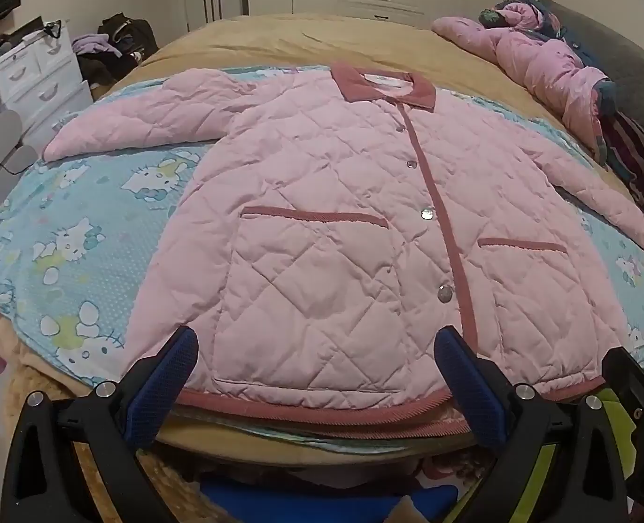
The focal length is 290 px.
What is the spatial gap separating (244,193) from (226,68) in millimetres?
565

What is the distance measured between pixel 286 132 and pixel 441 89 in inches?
18.98

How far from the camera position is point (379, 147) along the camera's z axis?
384mm

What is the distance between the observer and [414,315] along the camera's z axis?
231mm

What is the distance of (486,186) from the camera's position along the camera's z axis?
1.133 feet

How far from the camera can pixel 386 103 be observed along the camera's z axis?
468mm

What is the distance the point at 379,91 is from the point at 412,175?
25.2cm

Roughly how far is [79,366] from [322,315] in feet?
0.814

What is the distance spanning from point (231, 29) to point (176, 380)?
1.454 meters

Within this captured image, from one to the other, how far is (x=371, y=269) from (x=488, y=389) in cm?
17.9

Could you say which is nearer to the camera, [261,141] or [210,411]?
[210,411]

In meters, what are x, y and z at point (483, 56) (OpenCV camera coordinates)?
(0.833, -1.032, 1.026)

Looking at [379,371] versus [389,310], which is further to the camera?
[389,310]

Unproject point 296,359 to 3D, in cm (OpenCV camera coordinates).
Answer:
(-1.8, 7.2, 20.3)

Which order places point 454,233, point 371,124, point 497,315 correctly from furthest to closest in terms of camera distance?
1. point 371,124
2. point 454,233
3. point 497,315

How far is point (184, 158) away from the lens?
378 mm

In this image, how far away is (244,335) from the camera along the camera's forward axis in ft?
0.686

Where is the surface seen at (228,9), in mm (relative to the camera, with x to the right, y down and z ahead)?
(-925, -2512, 1952)

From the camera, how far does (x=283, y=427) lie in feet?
0.657

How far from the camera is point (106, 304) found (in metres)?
0.241

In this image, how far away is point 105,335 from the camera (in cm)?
22.4

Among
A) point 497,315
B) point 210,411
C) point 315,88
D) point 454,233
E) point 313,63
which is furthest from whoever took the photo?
point 313,63

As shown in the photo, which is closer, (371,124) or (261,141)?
(261,141)
